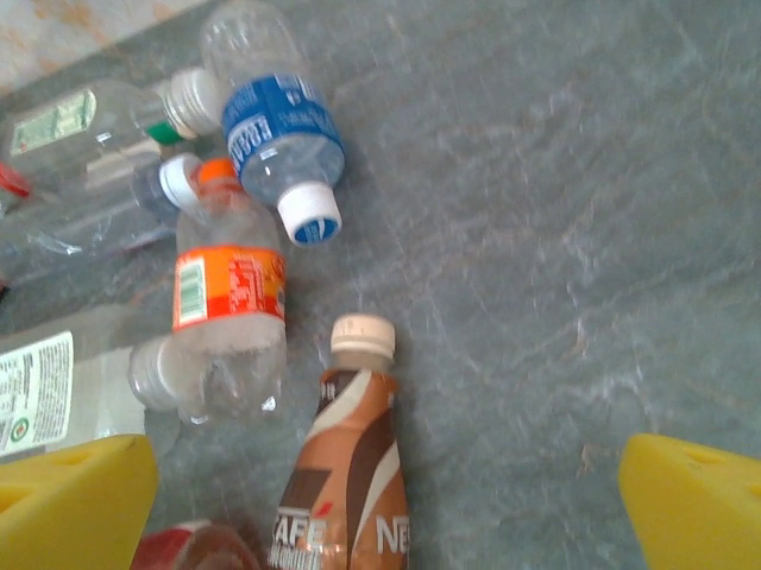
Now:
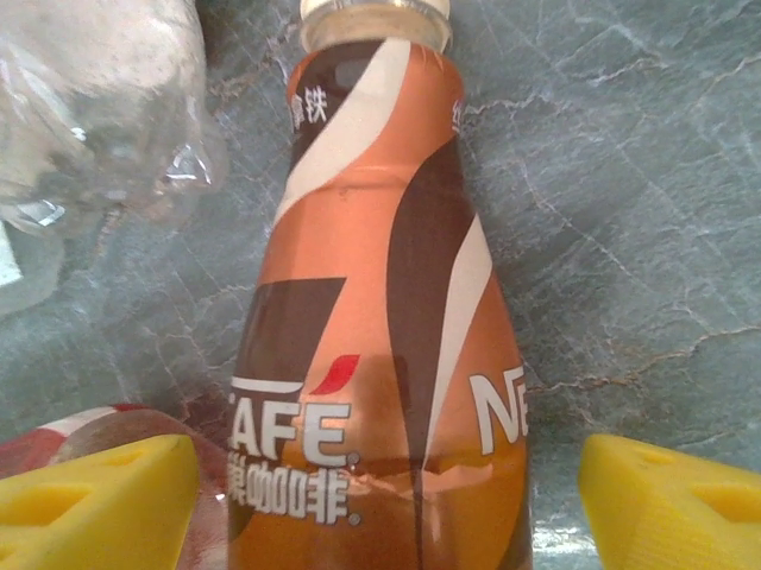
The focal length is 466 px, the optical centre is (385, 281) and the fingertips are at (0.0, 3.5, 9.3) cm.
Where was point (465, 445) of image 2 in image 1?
[370, 548]
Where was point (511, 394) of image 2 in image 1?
[395, 530]
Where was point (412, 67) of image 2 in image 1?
[370, 382]
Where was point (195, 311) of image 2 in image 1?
[250, 473]
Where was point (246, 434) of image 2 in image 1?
[283, 533]
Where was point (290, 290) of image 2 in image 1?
[310, 471]
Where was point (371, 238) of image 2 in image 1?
[345, 453]
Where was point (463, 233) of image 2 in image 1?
[384, 453]
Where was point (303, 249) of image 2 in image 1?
[317, 454]
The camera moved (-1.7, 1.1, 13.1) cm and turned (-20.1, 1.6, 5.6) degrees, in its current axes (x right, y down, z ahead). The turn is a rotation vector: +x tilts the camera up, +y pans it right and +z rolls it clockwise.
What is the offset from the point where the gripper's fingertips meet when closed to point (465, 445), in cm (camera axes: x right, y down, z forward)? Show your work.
Match in image 1: (370, 548)
Lens distortion: small
Corrected for the turn = (370, 548) rotated by (20.1, -1.6, -5.6) degrees = (375, 362)
Parallax in x = 375 − 465 = -90 px
Pixels from centre = 375 − 385 = -10 px
Depth = (focal length × move right − pixels from centre × move ahead) ÷ parallax = (466 × (-1.7) − (-10) × 13.1) ÷ (-90) = (-792.2 − (-131)) ÷ (-90) = -661.2 ÷ (-90) = 7.3 cm
Right of the camera = (x − centre x) × depth ÷ focal length = (465 − 385) × 7.3 ÷ 466 = 1.3 cm
Down from the camera = (y − centre y) × depth ÷ focal length = (445 − 281) × 7.3 ÷ 466 = 2.6 cm
Offset = (right, down, depth) − fingertips = (1.3, 2.6, 7.3) − (0.0, 3.5, 9.3) = (1.3, -0.9, -2.0) cm
Between the fingers? maybe
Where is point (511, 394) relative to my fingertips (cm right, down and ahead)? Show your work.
Match in image 1: (395, 530)
Lens distortion: small
Corrected for the turn = (395, 530) rotated by (20.1, -1.6, -5.6) degrees = (396, 345)
Parallax in x = 396 − 511 = -115 px
Pixels from centre = 396 − 385 = 11 px
Depth = (focal length × move right − pixels from centre × move ahead) ÷ parallax = (466 × (-1.7) − 11 × 13.1) ÷ (-115) = (-792.2 − 144.1) ÷ (-115) = -936.3 ÷ (-115) = 8.1 cm
Right of the camera = (x − centre x) × depth ÷ focal length = (511 − 385) × 8.1 ÷ 466 = 2.2 cm
Down from the camera = (y − centre y) × depth ÷ focal length = (394 − 281) × 8.1 ÷ 466 = 2.0 cm
Offset = (right, down, depth) − fingertips = (2.2, 2.0, 8.1) − (0.0, 3.5, 9.3) = (2.2, -1.5, -1.2) cm
Between the fingers? no
